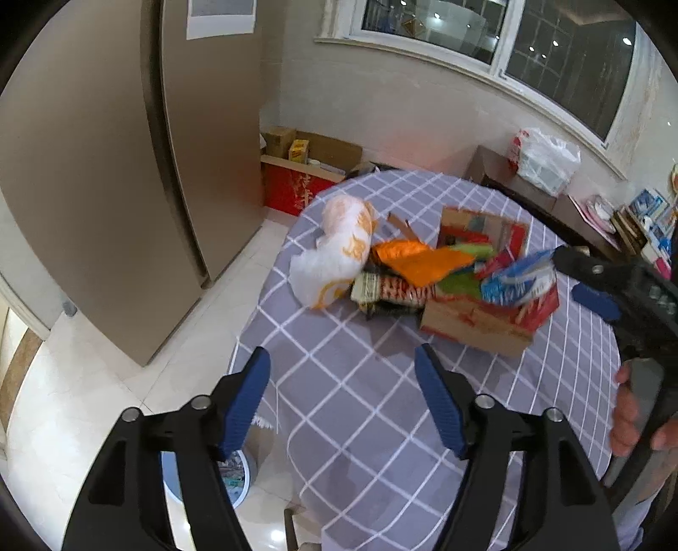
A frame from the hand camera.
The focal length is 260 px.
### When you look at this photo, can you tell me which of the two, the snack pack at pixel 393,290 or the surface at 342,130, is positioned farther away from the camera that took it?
surface at 342,130

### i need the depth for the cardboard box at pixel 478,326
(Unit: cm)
18.3

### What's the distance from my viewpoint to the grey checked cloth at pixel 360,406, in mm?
175

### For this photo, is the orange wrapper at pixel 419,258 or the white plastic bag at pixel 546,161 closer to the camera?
orange wrapper

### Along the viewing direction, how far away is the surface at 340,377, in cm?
18.8

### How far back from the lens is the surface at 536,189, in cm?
72.5

